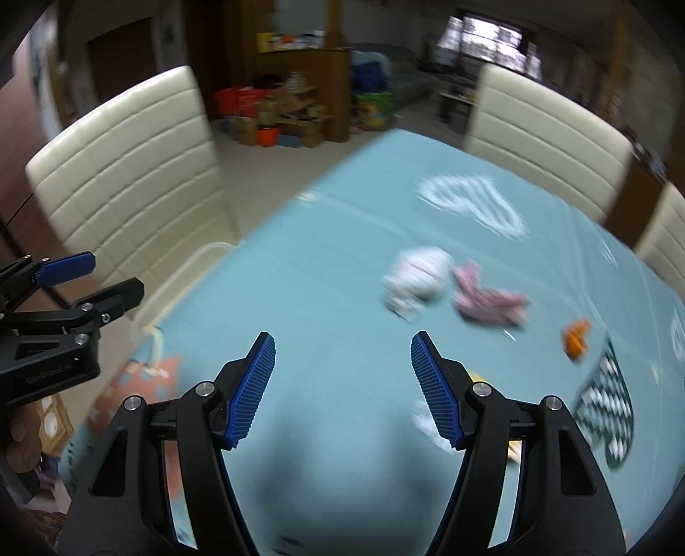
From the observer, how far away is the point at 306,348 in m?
0.21

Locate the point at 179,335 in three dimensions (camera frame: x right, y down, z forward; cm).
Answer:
(-15.1, 5.7, 20.8)

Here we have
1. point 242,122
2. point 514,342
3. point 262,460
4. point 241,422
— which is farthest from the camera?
point 242,122

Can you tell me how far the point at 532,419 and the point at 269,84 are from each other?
249.9 cm

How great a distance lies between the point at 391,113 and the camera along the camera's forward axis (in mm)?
2284

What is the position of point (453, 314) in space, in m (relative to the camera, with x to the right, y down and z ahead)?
(0.103, 0.036, 0.227)

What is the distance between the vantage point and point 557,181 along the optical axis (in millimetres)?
426

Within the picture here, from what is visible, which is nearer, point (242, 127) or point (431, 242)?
point (431, 242)

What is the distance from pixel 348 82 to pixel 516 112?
1840 mm

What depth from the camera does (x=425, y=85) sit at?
3.16 m

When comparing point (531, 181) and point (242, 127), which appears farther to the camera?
point (242, 127)

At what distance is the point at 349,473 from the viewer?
14.7 centimetres

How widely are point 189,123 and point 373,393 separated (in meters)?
0.57

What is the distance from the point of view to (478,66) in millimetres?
3519

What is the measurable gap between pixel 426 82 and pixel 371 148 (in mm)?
4007

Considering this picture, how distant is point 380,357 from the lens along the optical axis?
8.00 inches

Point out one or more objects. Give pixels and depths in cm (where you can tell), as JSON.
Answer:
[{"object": "orange scrap", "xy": [575, 337]}, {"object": "table", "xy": [325, 273], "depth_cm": 25.4}, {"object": "white crumpled wad", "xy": [422, 278], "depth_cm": 21.6}, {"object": "white scrap", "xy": [425, 421]}, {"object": "pink wrapper", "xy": [488, 299], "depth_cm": 19.9}]

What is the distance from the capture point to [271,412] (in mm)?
173
